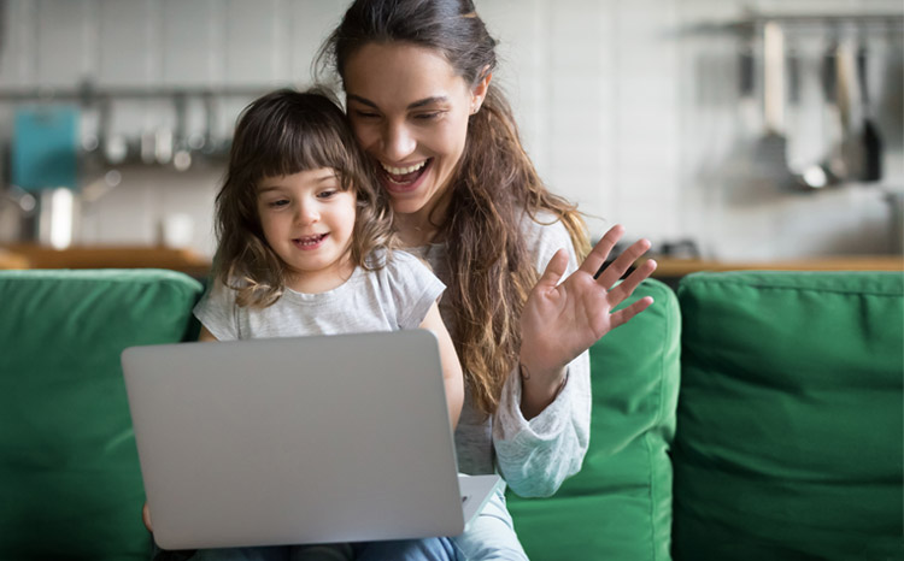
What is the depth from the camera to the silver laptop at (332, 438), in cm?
98.6
